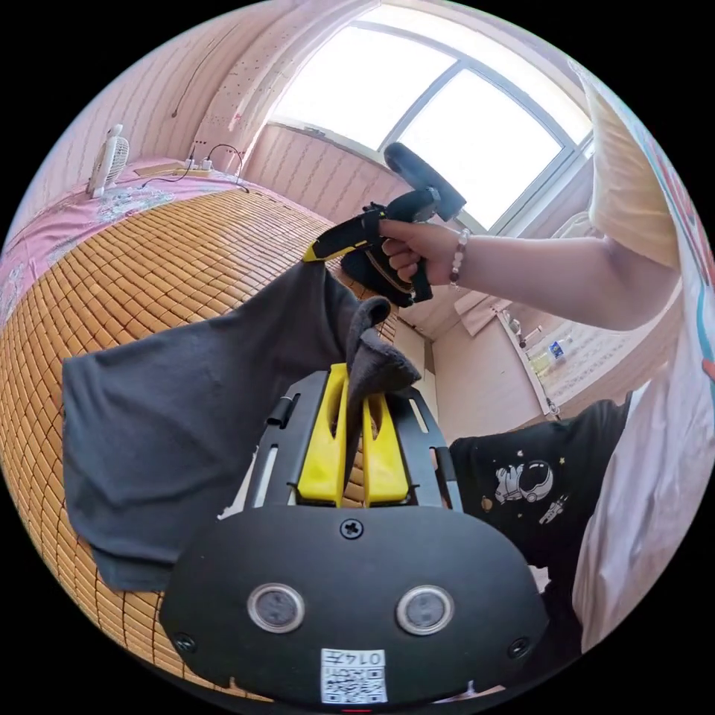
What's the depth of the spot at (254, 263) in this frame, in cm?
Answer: roughly 40.7 cm
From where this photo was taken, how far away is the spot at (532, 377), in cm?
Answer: roughly 84.6 cm
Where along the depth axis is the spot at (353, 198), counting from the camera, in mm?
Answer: roughly 1094 mm
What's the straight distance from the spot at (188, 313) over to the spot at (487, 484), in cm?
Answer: roughly 49.6 cm
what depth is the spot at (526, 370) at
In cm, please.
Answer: roughly 89.1 cm
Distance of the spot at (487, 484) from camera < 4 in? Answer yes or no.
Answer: no
